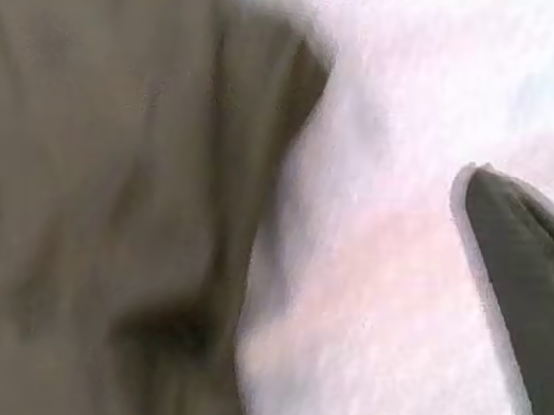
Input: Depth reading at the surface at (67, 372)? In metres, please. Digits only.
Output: 0.192
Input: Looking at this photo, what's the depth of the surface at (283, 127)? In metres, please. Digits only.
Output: 0.198
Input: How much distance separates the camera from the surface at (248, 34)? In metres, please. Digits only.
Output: 0.200
